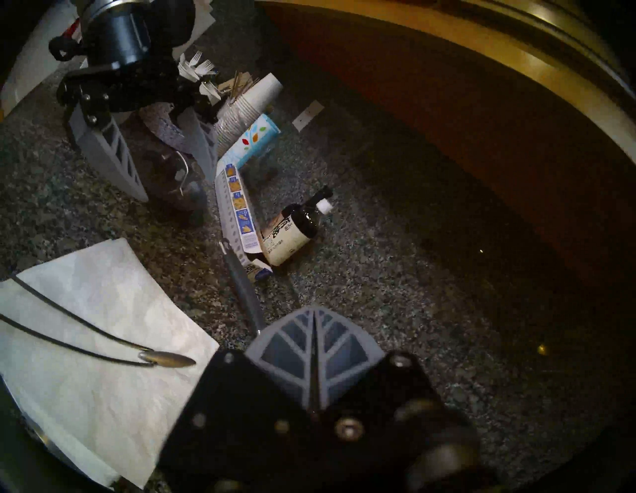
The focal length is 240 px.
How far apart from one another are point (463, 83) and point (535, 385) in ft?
1.462

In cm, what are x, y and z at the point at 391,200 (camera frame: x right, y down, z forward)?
(16.9, -9.5, 51.8)

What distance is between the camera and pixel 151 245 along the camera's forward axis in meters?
0.334

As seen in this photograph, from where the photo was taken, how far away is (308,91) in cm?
81.4

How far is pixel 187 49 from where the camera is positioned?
2.586ft

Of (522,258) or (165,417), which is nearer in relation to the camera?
(165,417)

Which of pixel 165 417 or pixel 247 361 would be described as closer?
pixel 247 361

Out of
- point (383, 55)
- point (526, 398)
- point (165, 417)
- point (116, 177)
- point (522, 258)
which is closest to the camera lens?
point (116, 177)

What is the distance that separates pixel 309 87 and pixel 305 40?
154mm

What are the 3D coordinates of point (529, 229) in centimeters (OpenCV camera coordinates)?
(36.5, -2.6, 35.9)

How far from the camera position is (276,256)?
51.4 cm

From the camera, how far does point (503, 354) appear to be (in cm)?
32.8

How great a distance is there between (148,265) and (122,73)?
9.42 inches

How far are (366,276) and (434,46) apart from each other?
398 millimetres

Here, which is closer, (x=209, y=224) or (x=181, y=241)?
(x=181, y=241)

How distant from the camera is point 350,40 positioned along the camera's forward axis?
450 millimetres

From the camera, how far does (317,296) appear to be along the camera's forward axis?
54.5cm

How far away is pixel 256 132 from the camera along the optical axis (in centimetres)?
59.3

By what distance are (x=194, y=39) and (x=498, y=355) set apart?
30.68 inches

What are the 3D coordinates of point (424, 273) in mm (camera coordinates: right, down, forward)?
(205, 53, 436)

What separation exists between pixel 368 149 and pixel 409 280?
13.40 inches

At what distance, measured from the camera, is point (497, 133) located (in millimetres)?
289

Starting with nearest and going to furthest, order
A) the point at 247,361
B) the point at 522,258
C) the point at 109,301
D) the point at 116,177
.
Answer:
the point at 247,361 < the point at 116,177 < the point at 109,301 < the point at 522,258
